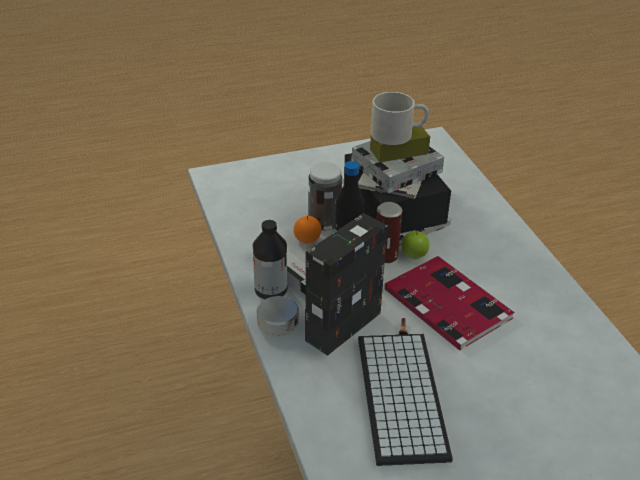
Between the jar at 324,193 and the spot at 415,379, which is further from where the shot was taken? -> jar at 324,193
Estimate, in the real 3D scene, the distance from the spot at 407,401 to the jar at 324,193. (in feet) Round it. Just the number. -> 2
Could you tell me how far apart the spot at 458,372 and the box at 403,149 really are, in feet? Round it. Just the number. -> 2
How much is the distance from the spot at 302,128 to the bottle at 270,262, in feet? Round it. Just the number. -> 7
